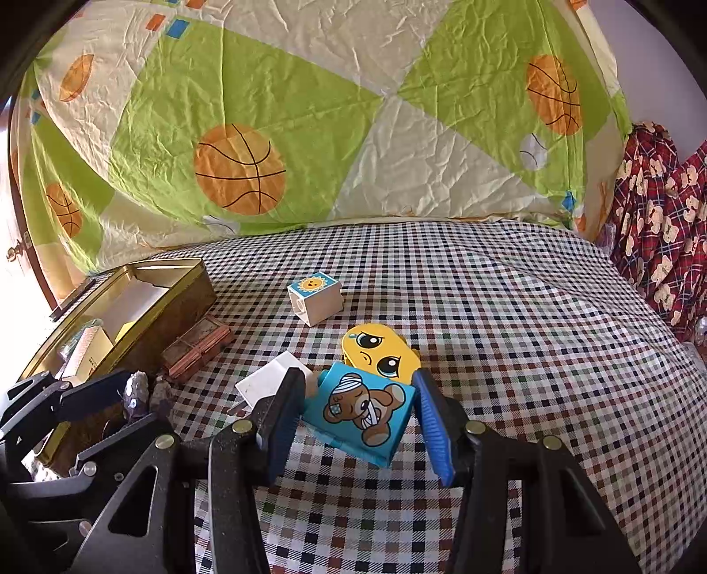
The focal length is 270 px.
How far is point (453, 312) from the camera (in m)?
0.24
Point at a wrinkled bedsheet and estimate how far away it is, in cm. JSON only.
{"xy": [526, 326], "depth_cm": 21.5}
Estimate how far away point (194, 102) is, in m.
0.28
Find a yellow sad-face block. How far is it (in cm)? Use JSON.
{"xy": [374, 347], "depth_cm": 17.2}
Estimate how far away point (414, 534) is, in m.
0.10
